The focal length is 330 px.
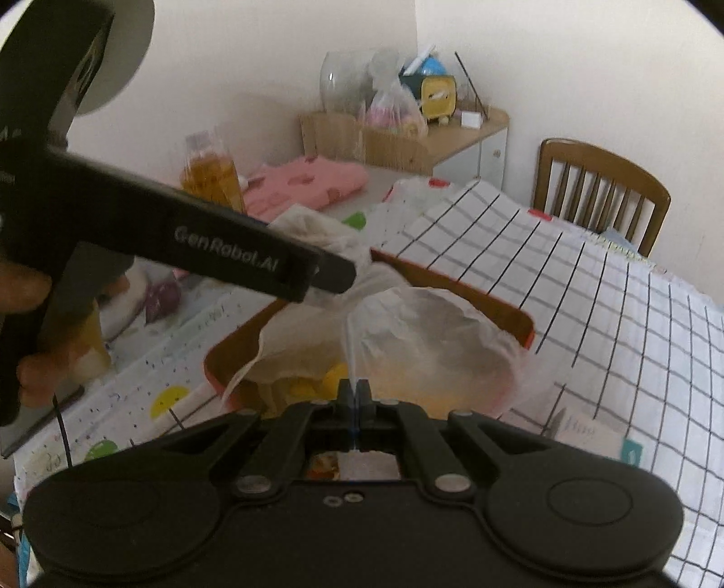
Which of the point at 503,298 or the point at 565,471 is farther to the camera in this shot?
the point at 503,298

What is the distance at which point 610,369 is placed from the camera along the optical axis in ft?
0.825

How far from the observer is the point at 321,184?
53.4 centimetres

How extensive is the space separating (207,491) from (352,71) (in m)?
0.793

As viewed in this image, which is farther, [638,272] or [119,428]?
[638,272]

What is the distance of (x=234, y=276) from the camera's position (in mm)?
92

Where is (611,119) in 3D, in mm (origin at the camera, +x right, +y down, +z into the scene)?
(780, -577, 675)

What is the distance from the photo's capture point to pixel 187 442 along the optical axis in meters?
0.070

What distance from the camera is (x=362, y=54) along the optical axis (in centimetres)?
61.9

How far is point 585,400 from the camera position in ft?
0.769

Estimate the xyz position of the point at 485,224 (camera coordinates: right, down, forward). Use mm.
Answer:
(182, -118, 436)

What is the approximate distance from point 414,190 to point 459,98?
24.75 inches

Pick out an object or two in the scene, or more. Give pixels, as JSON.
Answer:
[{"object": "plastic bag", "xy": [425, 334]}]

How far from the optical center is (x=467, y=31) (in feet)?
2.576

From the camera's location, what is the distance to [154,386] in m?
0.281

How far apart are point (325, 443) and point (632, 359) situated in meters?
0.334

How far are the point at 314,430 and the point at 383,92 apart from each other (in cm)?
71.4

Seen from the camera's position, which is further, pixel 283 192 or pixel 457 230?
pixel 283 192
